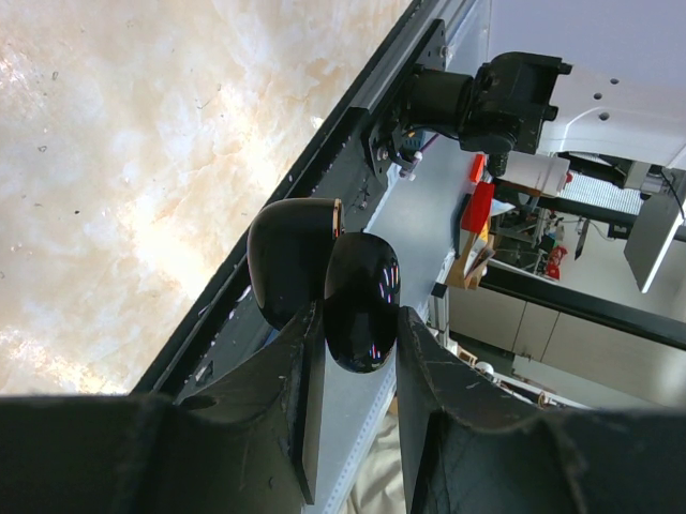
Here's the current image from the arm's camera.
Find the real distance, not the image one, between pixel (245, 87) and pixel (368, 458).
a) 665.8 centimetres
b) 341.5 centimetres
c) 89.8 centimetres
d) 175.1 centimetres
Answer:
c)
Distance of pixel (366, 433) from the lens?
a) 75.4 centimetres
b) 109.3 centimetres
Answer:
a)
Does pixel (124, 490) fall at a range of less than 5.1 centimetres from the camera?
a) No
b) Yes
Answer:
b)
